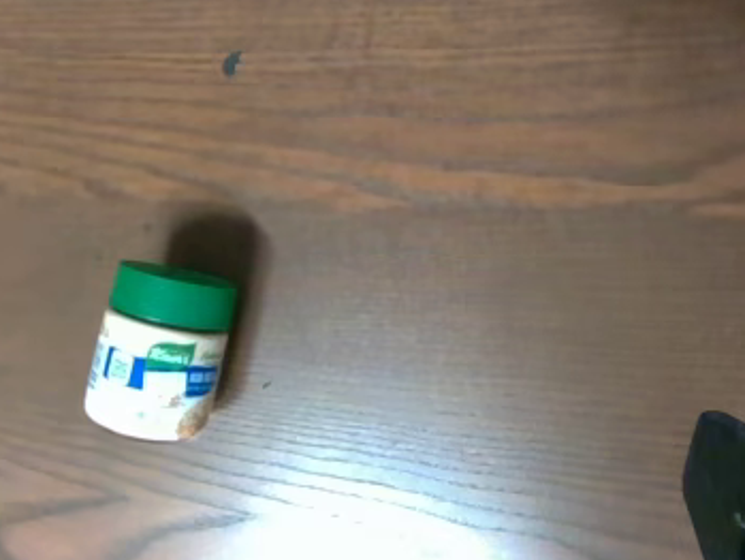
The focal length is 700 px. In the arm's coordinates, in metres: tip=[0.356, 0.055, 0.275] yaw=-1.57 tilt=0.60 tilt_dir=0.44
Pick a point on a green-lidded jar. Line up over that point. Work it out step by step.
Green-lidded jar: pixel (171, 304)
Where the gripper would land: (474, 349)
Gap right in the picture ≈ -0.145 m
Gap up in the picture ≈ 0.022 m
Picture right, in the arm's axes = (cos(yaw), sin(yaw)) = (cos(-1.57), sin(-1.57)) = (0.001, -1.000)
Picture up, in the arm's axes = (-sin(yaw), cos(yaw)) = (1.000, 0.001)
Move = gap right × picture right + gap up × picture up = -0.145 × (0.001, -1.000) + 0.022 × (1.000, 0.001) = (0.022, 0.145) m
Goal = tip + move = (0.356, 0.055) + (0.022, 0.145) = (0.378, 0.200) m
Distance to move = √(0.022² + 0.145²) = 0.147 m
Lined up to begin with (within 0.02 m)? 0.147 ≥ 0.02, so no
